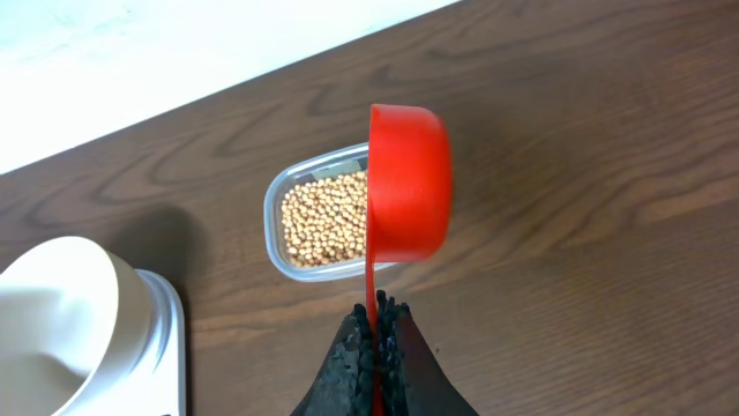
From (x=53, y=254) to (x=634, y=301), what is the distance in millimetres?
548

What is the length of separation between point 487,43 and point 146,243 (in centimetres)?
49.5

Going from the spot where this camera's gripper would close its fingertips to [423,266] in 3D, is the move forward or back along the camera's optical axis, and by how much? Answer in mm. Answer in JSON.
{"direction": "forward", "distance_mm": 281}

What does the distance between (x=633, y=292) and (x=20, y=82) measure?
0.707m

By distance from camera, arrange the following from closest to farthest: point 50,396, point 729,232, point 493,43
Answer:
1. point 729,232
2. point 50,396
3. point 493,43

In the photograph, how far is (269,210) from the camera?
1.172ft

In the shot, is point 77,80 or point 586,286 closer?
point 586,286

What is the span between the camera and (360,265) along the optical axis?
318 millimetres

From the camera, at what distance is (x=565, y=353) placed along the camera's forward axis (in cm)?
31.8

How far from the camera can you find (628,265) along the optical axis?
33.2 centimetres

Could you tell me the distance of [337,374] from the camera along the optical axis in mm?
69

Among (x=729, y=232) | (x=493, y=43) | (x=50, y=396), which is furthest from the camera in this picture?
(x=493, y=43)

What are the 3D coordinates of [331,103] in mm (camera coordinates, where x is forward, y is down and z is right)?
(483, -132, -44)

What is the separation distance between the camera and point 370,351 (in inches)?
3.08

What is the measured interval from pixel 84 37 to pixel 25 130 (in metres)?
0.197

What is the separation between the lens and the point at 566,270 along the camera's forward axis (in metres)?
0.342

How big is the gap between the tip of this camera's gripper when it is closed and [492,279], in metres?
0.289

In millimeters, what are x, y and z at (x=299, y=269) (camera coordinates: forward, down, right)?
(328, 56, -58)

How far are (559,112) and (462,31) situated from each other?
0.549ft

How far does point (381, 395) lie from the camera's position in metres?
0.065

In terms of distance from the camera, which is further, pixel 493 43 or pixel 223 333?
pixel 493 43

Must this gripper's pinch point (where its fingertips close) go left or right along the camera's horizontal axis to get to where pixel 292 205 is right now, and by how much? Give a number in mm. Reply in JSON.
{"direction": "left", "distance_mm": 72}

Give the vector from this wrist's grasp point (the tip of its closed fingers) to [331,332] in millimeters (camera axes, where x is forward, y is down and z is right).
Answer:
(276, 90, -34)

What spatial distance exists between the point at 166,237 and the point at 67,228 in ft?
0.554

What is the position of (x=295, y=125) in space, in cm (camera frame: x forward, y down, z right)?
(48.3, -10.4, -9.1)

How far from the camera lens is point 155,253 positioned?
458mm
